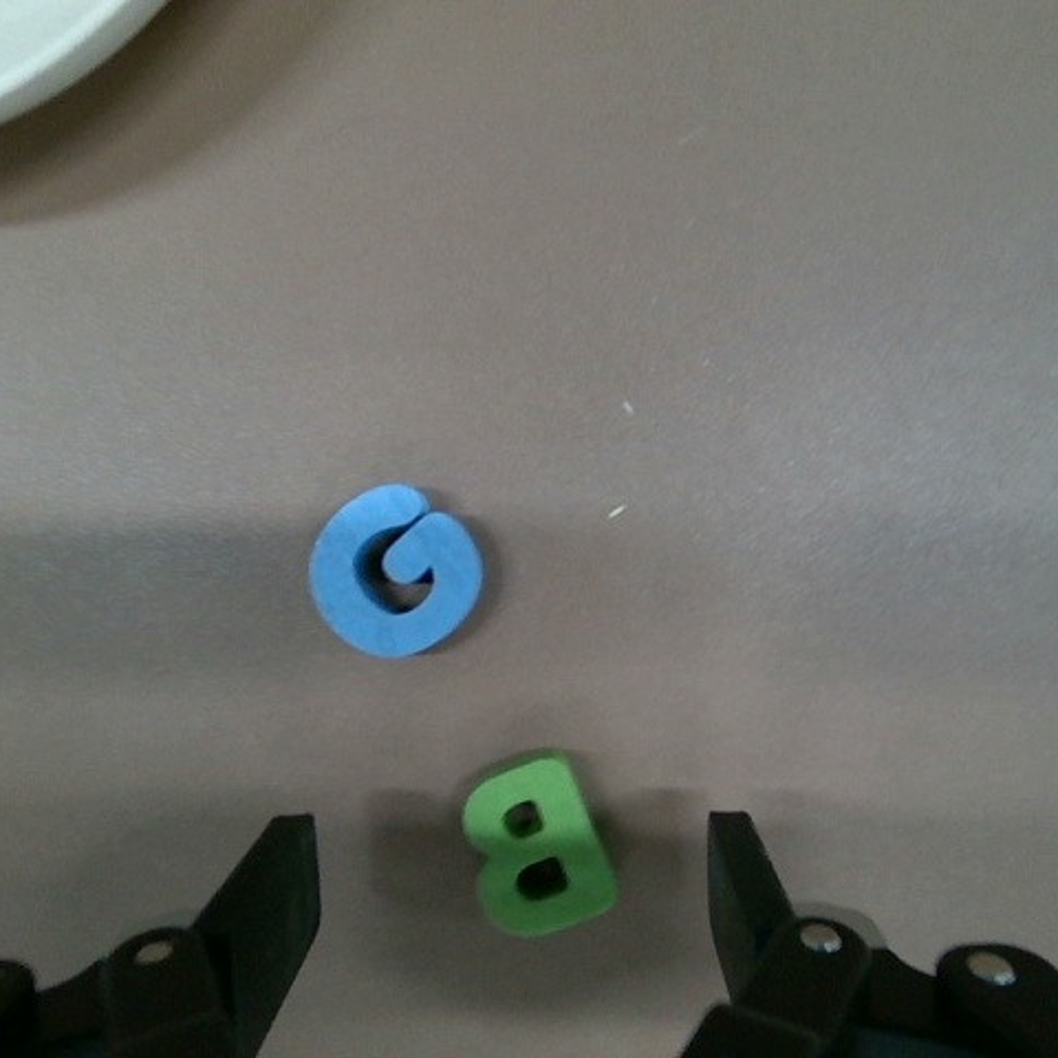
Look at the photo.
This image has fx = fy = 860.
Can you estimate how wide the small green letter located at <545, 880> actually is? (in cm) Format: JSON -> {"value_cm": 2.2}
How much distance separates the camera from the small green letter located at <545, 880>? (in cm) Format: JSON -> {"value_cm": 16.5}
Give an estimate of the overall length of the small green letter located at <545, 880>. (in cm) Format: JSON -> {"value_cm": 3.2}
